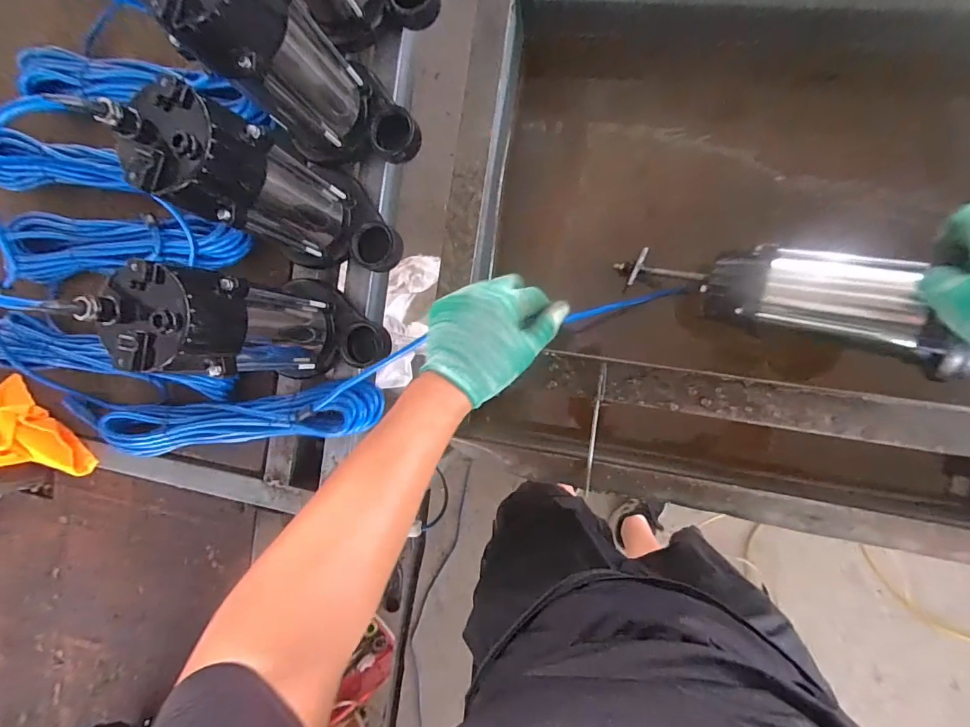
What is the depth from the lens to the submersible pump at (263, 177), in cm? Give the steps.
Opposite edges: (98, 100), (393, 267)
Actual span across the view: about 33.6 cm
Apparent span = sqrt((393 - 98)^2 + (267 - 100)^2) = 339 px
Focal length: about 450 px
Depth = focal length * actual span / apparent span = 450 * 33.6 / 339 = 44.6 cm
